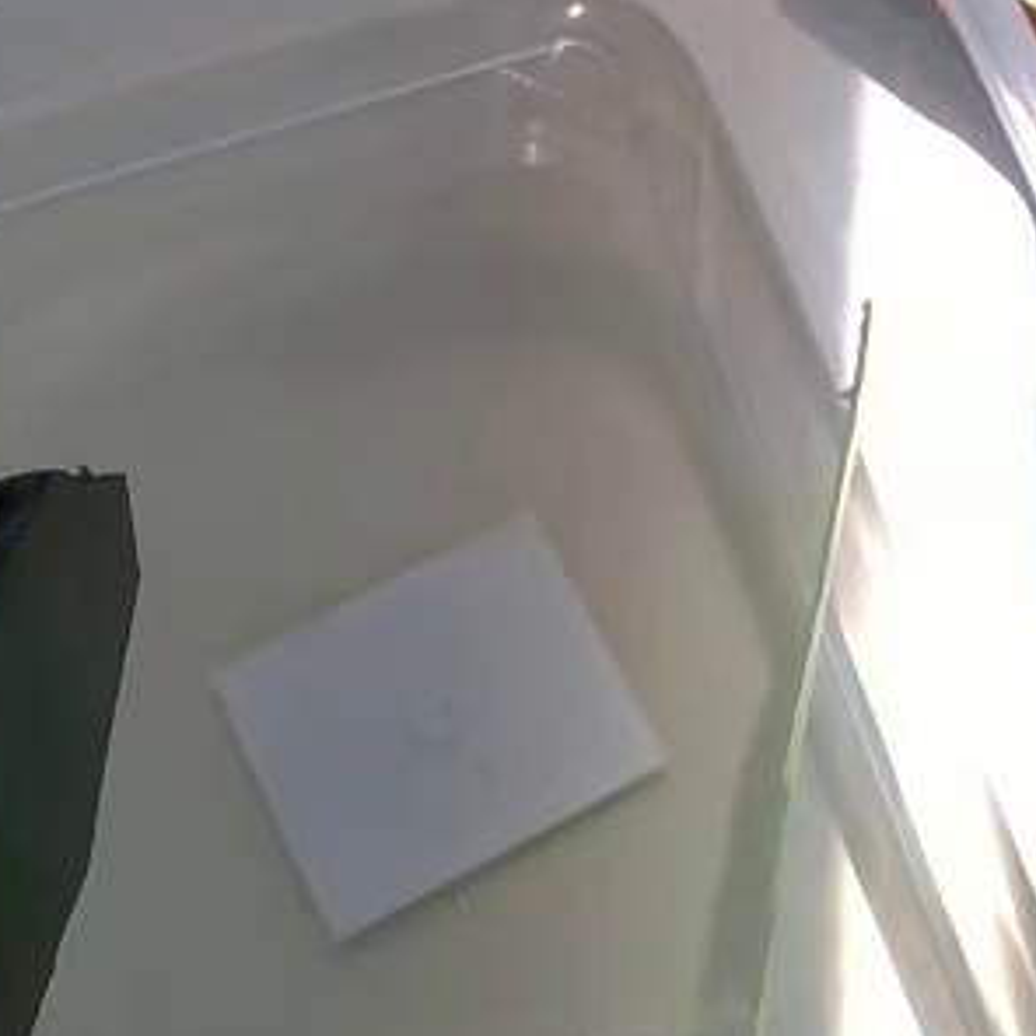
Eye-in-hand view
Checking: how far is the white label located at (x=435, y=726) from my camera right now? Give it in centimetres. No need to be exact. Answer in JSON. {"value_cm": 16}
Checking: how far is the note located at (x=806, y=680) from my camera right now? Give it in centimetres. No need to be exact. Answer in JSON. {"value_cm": 16}
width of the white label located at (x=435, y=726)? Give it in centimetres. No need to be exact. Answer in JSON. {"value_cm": 4}
